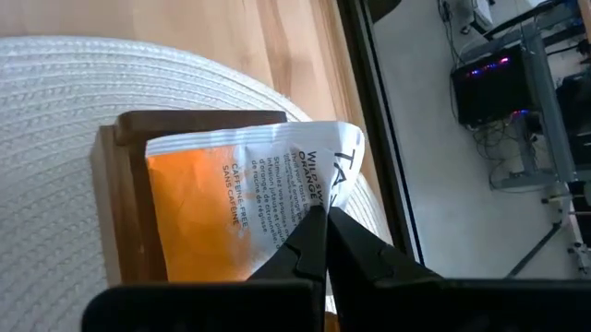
z offset the surface at [454, 154] from the surface at [33, 208]:
195.5 cm
the surface at [178, 39] camera depth:
17.9 cm
the surface at [56, 251] vs the surface at [140, 63] nearer:
The surface at [56, 251]
